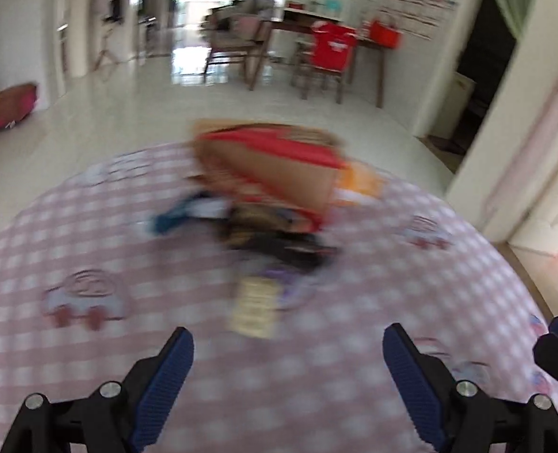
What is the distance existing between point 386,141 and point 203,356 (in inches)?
94.08

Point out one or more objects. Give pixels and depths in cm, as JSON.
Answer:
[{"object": "pale yellow packet", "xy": [256, 311], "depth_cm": 17.7}, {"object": "pink checked cloth", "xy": [46, 229], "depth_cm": 19.2}, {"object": "dining table", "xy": [295, 26], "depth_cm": 224.4}, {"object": "blue wrapper", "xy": [175, 218], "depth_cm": 20.6}]

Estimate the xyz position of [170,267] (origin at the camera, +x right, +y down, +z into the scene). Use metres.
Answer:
(-0.074, 0.027, 0.189)

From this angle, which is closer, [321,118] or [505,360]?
[505,360]

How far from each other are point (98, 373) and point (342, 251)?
192 millimetres

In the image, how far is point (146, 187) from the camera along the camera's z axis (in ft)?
0.808

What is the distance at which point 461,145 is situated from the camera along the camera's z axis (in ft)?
8.510

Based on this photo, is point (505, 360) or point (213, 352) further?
point (505, 360)

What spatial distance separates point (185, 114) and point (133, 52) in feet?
8.086

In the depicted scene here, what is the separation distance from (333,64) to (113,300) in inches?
106.29

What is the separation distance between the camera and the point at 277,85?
2.788m

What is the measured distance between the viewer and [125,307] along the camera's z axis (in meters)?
0.160

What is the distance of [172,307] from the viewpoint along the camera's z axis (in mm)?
167

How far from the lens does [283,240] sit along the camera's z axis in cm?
20.1

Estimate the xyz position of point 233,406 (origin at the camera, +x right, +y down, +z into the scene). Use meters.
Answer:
(-0.024, 0.094, 0.131)

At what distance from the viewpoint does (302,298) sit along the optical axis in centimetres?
19.0

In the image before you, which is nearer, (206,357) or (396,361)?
(396,361)

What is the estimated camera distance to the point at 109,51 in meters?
2.938
